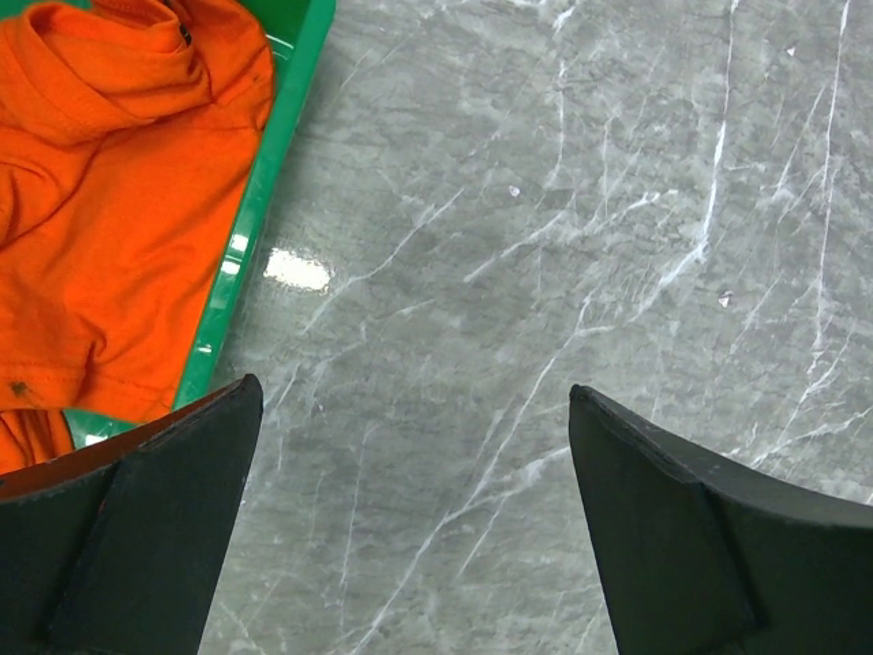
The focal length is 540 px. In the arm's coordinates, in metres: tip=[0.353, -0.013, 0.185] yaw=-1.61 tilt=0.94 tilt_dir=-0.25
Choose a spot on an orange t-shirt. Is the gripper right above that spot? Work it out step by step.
Orange t-shirt: at (134, 101)
Spot straight below the gripper: (344, 368)
Gap right in the image: about -0.106 m
Gap up in the image: about 0.126 m
Image right, in the arm's axes = (cos(yaw), sin(yaw)) = (cos(-1.61), sin(-1.61)) = (-0.039, -0.999)
Image up, in the arm's axes = (-sin(yaw), cos(yaw)) = (0.999, -0.039)
Move = gap right * image right + gap up * image up = -0.106 * (-0.039, -0.999) + 0.126 * (0.999, -0.039) = (0.130, 0.101) m
New position = tip + move = (0.353, -0.013) + (0.130, 0.101) = (0.483, 0.088) m
Distance to move = sqrt(0.130^2 + 0.101^2) = 0.165 m
Lined up (within 0.02 m)? 0.165 >= 0.02, so no
